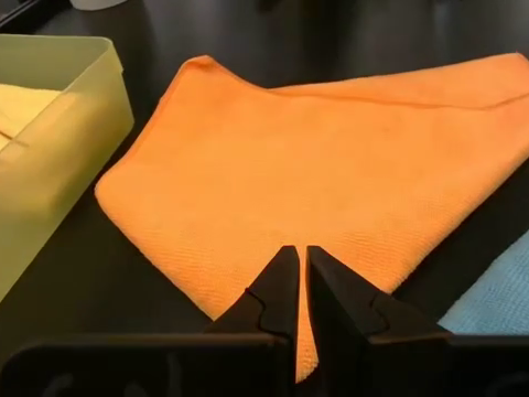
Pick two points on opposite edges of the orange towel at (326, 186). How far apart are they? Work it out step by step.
True span ≈ 24.6 cm
Opposite edges: (96, 188), (498, 185)
Span in the image = sqrt((498 - 96)^2 + (188 - 185)^2) = 402 px
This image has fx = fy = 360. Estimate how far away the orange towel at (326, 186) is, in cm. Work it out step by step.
Depth = focal length * true span / span in the image = 360 * 24.6 / 402 = 22.0 cm
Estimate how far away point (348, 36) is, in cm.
35.7
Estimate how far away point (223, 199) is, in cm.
22.6
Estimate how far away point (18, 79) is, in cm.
30.2
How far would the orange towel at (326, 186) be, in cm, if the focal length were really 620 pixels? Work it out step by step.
Depth = focal length * true span / span in the image = 620 * 24.6 / 402 = 37.9 cm
